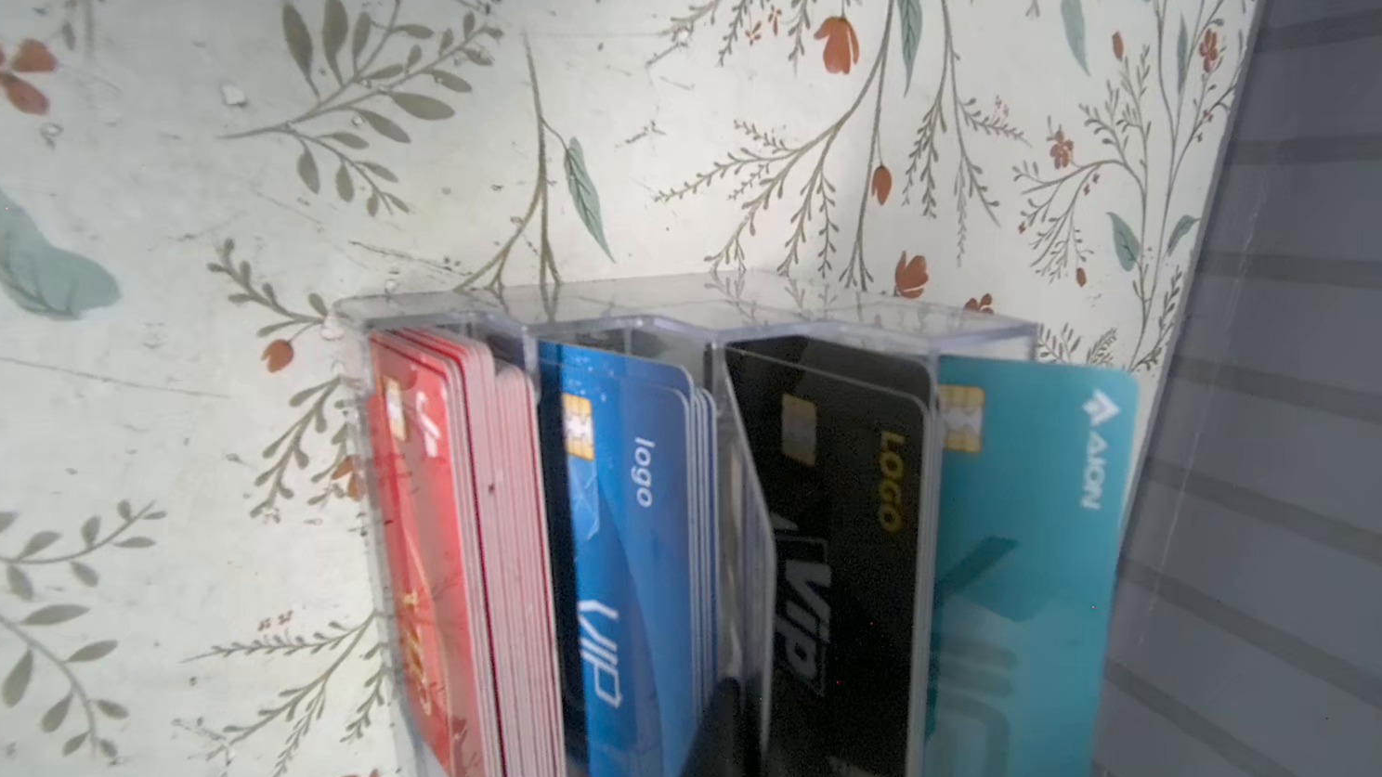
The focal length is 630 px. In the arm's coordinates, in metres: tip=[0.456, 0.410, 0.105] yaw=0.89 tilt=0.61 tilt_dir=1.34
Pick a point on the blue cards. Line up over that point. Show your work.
Blue cards: at (636, 536)
Where the gripper would land: (702, 651)
Gap right in the image ≈ -0.007 m
Gap up in the image ≈ 0.016 m
Image right, in the arm's axes = (cos(yaw), sin(yaw)) = (cos(0.89), sin(0.89)) = (0.629, 0.777)
Image up, in the arm's axes = (-sin(yaw), cos(yaw)) = (-0.777, 0.629)
Move = gap right · image right + gap up · image up = -0.007 · (0.629, 0.777) + 0.016 · (-0.777, 0.629) = (-0.017, 0.005) m
Goal = tip + move = (0.456, 0.410) + (-0.017, 0.005) = (0.439, 0.415) m
Distance to move = √((-0.017)² + 0.005²) = 0.018 m
Lined up before the move (within 0.02 m)? 0.018 < 0.02, so yes
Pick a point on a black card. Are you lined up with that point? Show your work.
Black card: at (850, 508)
Where the gripper would land: (702, 651)
Gap right in the image ≈ 0.022 m
Gap up in the image ≈ 0.024 m
Image right, in the arm's axes = (cos(yaw), sin(yaw)) = (cos(0.89), sin(0.89)) = (0.629, 0.777)
Image up, in the arm's axes = (-sin(yaw), cos(yaw)) = (-0.777, 0.629)
Move = gap right · image right + gap up · image up = 0.022 · (0.629, 0.777) + 0.024 · (-0.777, 0.629) = (-0.005, 0.032) m
Goal = tip + move = (0.456, 0.410) + (-0.005, 0.032) = (0.451, 0.442) m
Distance to move = √((-0.005)² + 0.032²) = 0.032 m
Lined up (within 0.02 m)? 0.032 ≥ 0.02, so no
